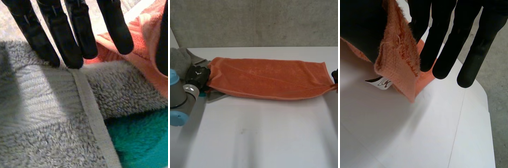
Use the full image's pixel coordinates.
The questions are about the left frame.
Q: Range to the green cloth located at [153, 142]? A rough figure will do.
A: 11 centimetres.
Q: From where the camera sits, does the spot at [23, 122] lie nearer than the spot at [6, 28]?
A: Yes.
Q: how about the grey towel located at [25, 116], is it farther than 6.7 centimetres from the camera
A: Yes.
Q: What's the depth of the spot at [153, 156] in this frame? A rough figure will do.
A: 11 centimetres.
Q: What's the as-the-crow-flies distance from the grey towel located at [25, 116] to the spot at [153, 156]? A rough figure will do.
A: 8 centimetres.
